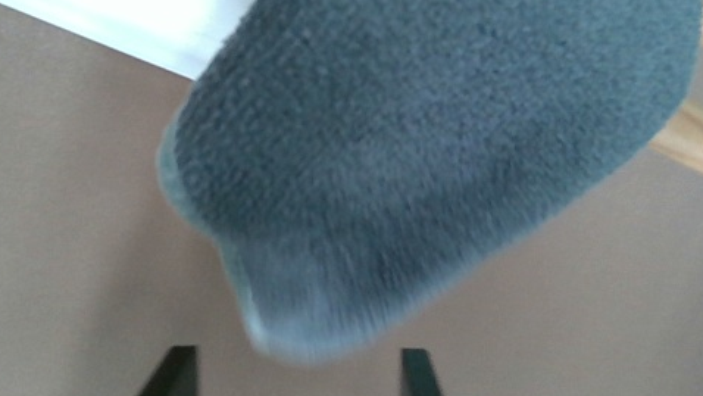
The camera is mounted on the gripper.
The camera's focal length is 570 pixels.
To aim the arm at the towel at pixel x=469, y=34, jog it 3.4 centimeters right and 9.0 centimeters up.
